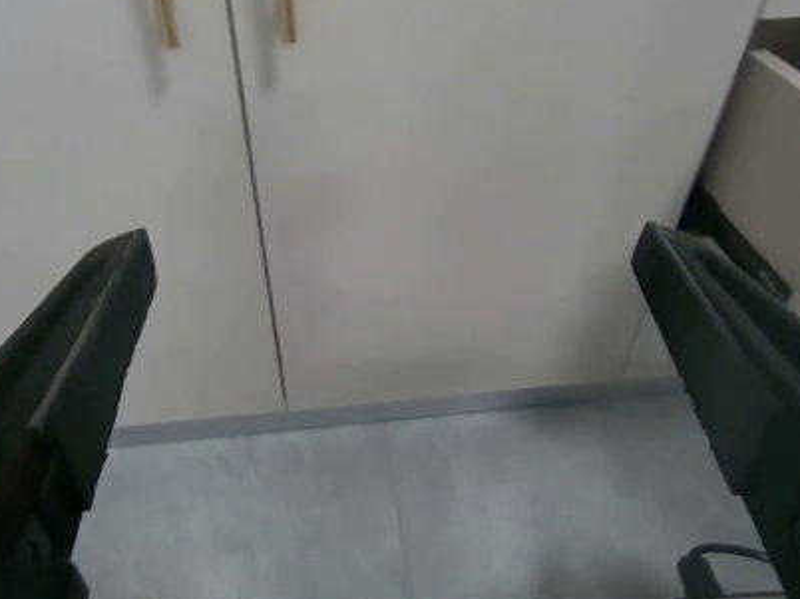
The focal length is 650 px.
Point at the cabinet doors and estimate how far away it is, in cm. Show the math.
Pixel: (470, 152)
Endpoints: (257, 160), (699, 160)
Size in pixels = 699 - 257 = 442 px
Real size ~ 39.5 cm
Distance from the camera = focal length * real size / size in pixels = 650 * 39.5 / 442 = 58.1 cm
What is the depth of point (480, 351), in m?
0.720
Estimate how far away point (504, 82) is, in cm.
50.7
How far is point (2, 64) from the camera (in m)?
0.441
